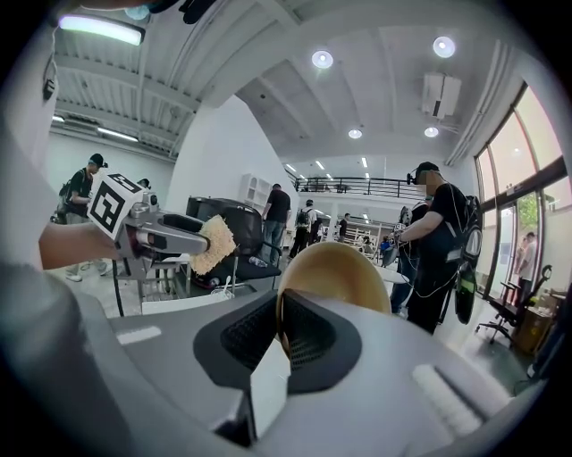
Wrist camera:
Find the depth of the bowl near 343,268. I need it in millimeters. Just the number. 142
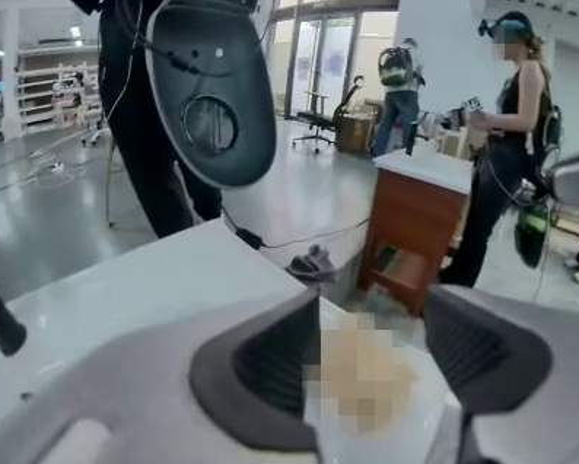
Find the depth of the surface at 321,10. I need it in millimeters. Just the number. 3176
